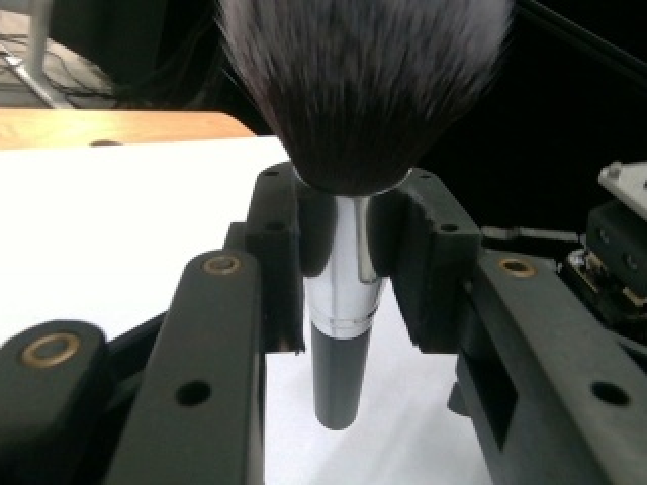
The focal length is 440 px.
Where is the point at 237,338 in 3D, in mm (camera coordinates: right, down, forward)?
(-12, 13, 61)

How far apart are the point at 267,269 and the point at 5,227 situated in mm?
280

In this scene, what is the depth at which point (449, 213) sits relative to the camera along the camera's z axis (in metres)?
0.093

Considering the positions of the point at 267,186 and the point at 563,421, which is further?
the point at 267,186

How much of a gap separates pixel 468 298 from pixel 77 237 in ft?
0.991

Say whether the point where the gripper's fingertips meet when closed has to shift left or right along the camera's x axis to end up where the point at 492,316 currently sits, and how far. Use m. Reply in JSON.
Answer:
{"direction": "right", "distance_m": 0.025}

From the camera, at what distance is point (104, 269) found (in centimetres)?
29.8

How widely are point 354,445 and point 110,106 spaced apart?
1.970 meters

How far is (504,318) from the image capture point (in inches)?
2.73

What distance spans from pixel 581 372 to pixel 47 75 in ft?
7.224

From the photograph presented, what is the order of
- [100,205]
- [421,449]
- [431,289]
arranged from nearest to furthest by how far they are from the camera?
[431,289], [421,449], [100,205]

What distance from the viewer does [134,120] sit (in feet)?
1.728

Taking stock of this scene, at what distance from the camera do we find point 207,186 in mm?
443

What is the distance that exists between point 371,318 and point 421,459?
22.3 cm

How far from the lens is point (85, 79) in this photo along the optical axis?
6.318 ft

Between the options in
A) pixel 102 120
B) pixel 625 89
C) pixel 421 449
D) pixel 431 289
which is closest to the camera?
pixel 431 289

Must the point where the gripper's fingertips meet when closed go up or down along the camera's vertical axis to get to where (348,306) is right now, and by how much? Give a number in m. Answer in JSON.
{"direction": "down", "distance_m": 0.021}

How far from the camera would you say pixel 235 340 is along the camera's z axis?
6.1 centimetres

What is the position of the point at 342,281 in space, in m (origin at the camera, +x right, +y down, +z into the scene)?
(0.005, 0.010, 0.110)

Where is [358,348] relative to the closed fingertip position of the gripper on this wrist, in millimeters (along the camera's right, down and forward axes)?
(7, 37, 26)

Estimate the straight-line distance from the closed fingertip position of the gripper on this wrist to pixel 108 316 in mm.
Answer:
219

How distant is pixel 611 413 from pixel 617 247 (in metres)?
0.203

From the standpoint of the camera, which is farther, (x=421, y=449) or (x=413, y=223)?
(x=421, y=449)

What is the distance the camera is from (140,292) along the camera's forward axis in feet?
0.979

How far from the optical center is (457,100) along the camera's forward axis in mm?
81

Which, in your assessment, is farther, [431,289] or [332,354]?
[332,354]

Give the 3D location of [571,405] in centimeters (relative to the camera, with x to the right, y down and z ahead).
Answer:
(2.9, 1.9, 5.2)
